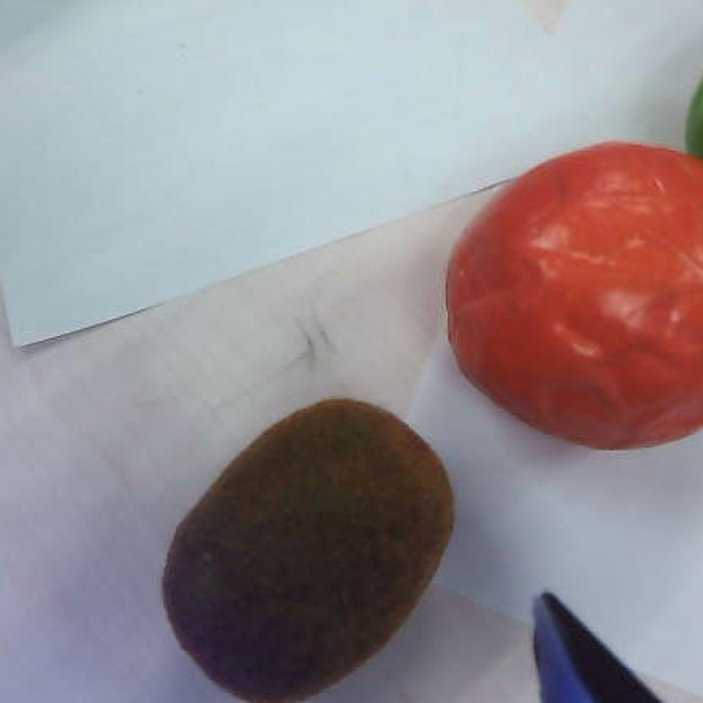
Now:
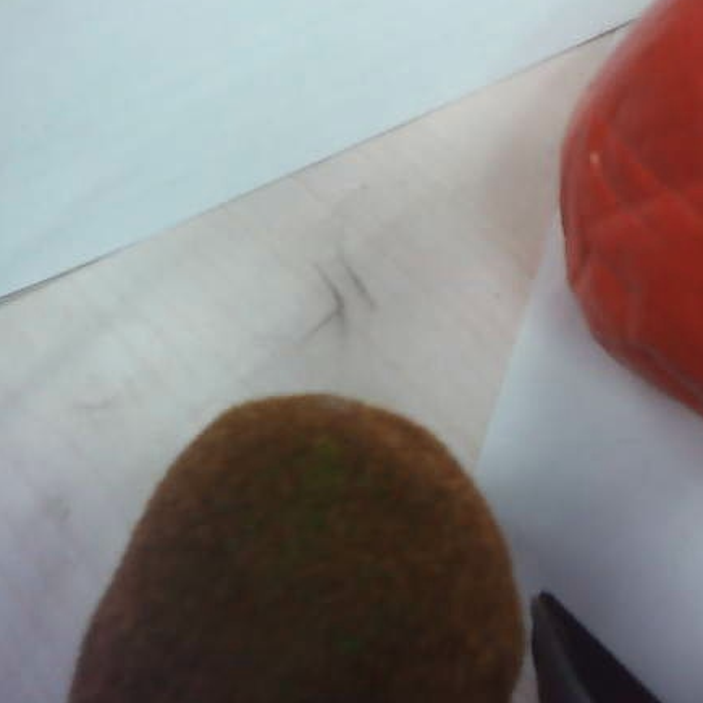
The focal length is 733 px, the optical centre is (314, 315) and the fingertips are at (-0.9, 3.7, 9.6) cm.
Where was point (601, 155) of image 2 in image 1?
[464, 272]
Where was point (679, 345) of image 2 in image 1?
[497, 371]
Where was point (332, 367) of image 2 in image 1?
[303, 386]
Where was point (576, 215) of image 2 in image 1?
[451, 303]
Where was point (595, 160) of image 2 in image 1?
[461, 274]
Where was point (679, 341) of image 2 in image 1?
[497, 369]
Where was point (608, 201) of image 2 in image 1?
[466, 296]
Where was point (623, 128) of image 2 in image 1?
[475, 259]
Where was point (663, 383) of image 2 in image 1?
[493, 396]
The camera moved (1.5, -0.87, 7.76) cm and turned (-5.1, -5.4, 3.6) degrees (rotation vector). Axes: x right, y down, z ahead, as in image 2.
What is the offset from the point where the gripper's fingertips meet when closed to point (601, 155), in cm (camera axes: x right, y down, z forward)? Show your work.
Match in image 1: (464, 272)
Lens distortion: small
Corrected for the turn = (464, 272) rotated by (5.1, 5.4, -3.6) degrees = (534, 192)
Parallax in x = 534 − 601 = -67 px
Pixels from centre = 534 − 314 = 220 px
Depth = (focal length × move right − pixels from centre × move ahead) / parallax = (733 × 1.5 − 220 × 7.76) / (-67) = (1099.5 − 1707.2) / (-67) = -607.7 / (-67) = 9.1 cm
Right of the camera = (x − centre x) × depth / focal length = (601 − 314) × 9.1 / 733 = 3.6 cm
Down from the camera = (y − centre y) × depth / focal length = (155 − 315) × 9.1 / 733 = -2.0 cm
From the fingertips = (right, down, depth) − fingertips = (3.6, -2.0, 9.1) − (-0.9, 3.7, 9.6) = (4.5, -5.7, -0.5) cm
If I closed now, would that point be between the fingertips? no
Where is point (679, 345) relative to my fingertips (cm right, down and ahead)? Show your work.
Match in image 1: (497, 371)
Lens distortion: small
Corrected for the turn = (497, 371) rotated by (5.1, 5.4, -3.6) degrees = (573, 292)
Parallax in x = 573 − 679 = -106 px
Pixels from centre = 573 − 314 = 259 px
Depth = (focal length × move right − pixels from centre × move ahead) / parallax = (733 × 1.5 − 259 × 7.76) / (-106) = (1099.5 − 2009.84) / (-106) = -910.34 / (-106) = 8.6 cm
Right of the camera = (x − centre x) × depth / focal length = (679 − 314) × 8.6 / 733 = 4.3 cm
Down from the camera = (y − centre y) × depth / focal length = (345 − 315) × 8.6 / 733 = 0.4 cm
From the fingertips = (right, down, depth) − fingertips = (4.3, 0.4, 8.6) − (-0.9, 3.7, 9.6) = (5.2, -3.3, -1.0) cm
If I closed now, would that point be between the fingertips? no
